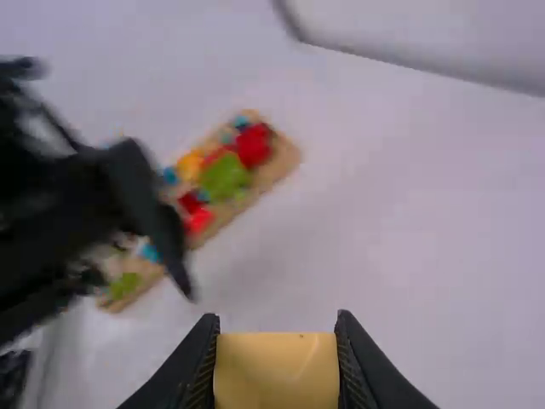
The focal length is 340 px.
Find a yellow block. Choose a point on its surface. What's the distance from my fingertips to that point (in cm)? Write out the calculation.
Where the fingertips would meet: at (275, 330), depth ≈ 9.5 cm
Yellow block: at (266, 370), depth ≈ 8.1 cm
Ahead = object depth − fingertip depth = 8.1 − 9.5 = -1.4 cm
Right of the fingertips ≈ -0.3 cm
Down from the fingertips ≈ 0.5 cm
Straight-line distance = √(ahead² + right² + down²) = √((-1.4)² + (-0.3)² + 0.5²) = 1.5 cm
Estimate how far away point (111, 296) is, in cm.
48.7
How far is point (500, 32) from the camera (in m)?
0.340
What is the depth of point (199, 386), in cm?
7.1
